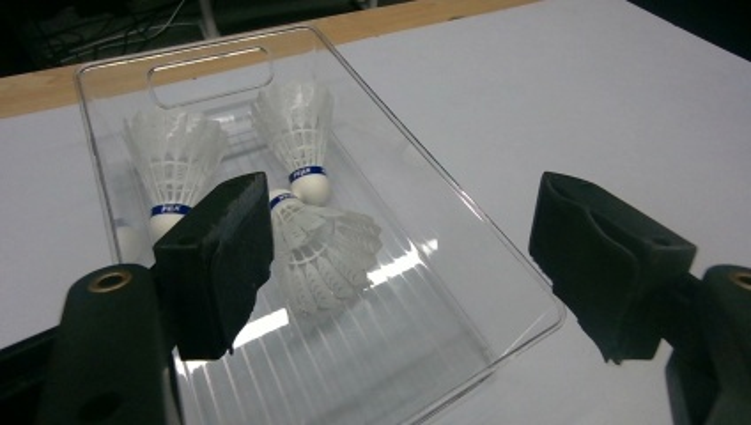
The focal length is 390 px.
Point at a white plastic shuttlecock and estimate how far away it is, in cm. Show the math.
Location: (178, 144)
Endpoints: (141, 177), (221, 155)
Size in pixels = sqrt((221 - 141)**2 + (177 - 155)**2) = 83 px
Real size ~ 5.0 cm
Depth = focal length * real size / size in pixels = 390 * 5.0 / 83 = 23.5 cm
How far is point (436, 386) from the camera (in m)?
0.20
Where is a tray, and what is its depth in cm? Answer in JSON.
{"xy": [371, 363], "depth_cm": 21.0}
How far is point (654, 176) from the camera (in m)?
0.33
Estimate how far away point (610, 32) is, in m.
0.50
